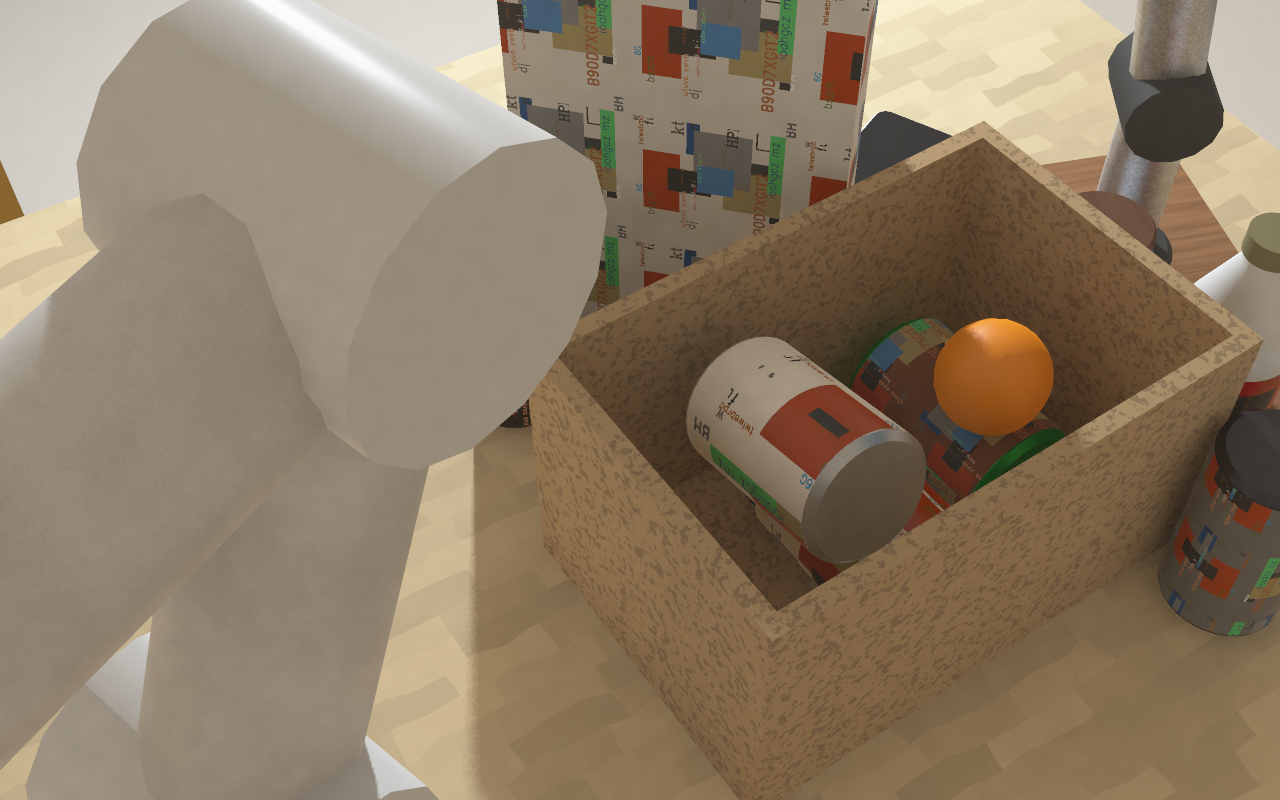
the can at (1230,533)–the spot at (274,257) distance:
21.8 in
distance from camera to the can at (1230,533):
30.0 in
depth of the spot at (522,411):
35.7 in
the spot at (858,174) observed depth:
41.6 in
measured distance the spot at (522,411) to the spot at (858,174):
12.4 in
